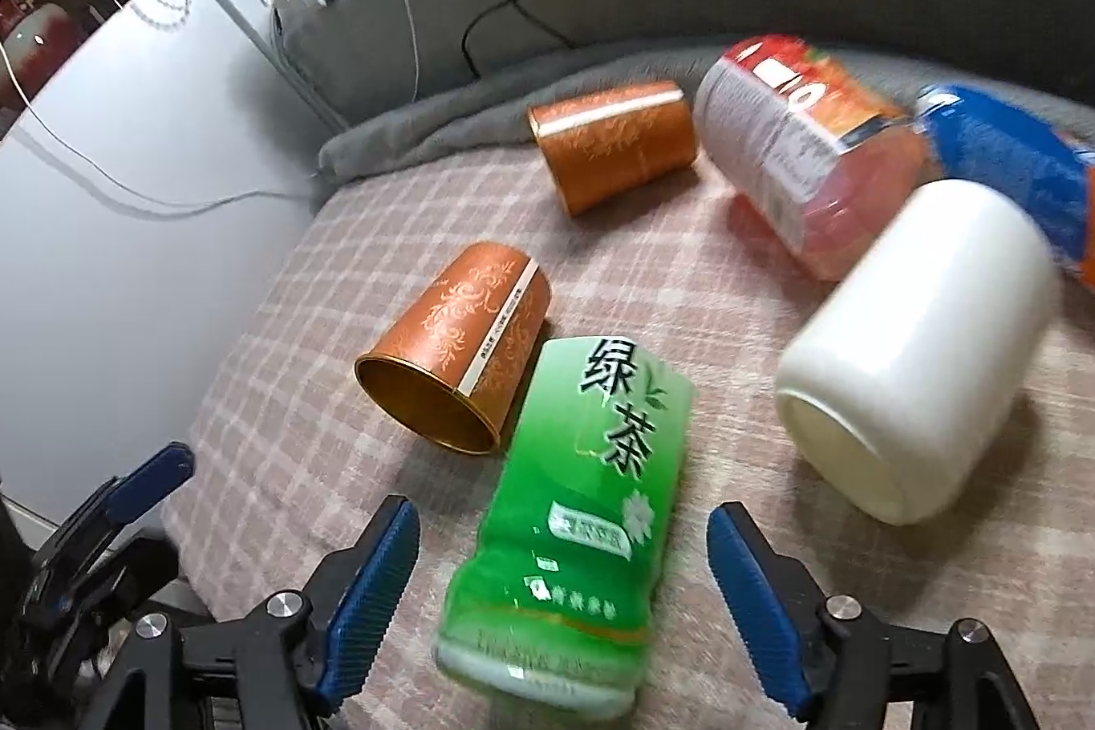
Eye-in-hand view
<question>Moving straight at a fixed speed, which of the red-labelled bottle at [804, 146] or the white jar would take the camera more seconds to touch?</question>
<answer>the red-labelled bottle</answer>
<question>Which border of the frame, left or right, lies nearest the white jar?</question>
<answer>right</answer>
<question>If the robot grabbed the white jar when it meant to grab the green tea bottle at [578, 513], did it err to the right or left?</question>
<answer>right</answer>
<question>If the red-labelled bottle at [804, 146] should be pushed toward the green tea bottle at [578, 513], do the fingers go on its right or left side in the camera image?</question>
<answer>right</answer>
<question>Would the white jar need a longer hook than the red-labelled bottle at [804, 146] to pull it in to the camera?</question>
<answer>no</answer>
